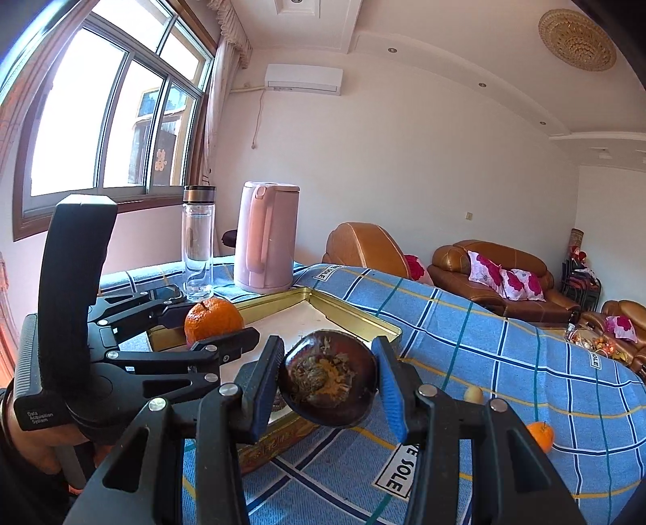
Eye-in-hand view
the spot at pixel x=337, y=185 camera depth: 2.45 metres.
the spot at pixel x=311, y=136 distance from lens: 2.27 metres.
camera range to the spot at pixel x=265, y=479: 0.15 metres.
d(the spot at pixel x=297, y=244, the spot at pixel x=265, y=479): 2.56 metres.
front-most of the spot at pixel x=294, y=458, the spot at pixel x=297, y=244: The spot at pixel x=294, y=458.
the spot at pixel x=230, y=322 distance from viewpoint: 0.17 metres.
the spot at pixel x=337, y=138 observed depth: 2.29 metres.
